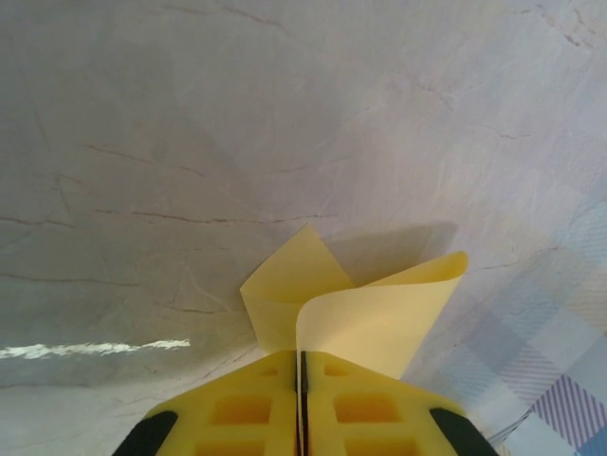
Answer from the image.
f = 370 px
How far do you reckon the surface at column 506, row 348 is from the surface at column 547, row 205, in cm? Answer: Around 15.1 centimeters.
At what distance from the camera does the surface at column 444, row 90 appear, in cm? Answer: Looks like 8.2 centimeters.
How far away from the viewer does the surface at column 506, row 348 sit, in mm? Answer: Somewhere near 261 millimeters.
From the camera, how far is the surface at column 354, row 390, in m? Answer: 0.069 meters or so.
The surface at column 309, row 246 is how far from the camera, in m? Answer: I'd say 0.088 meters.
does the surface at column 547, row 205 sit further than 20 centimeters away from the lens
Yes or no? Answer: no
